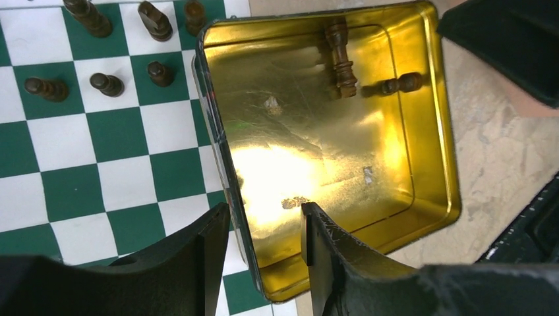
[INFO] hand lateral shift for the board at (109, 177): left by 122 millimetres
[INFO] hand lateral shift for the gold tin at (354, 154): right by 69 millimetres
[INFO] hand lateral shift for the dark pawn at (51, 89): left by 146 millimetres
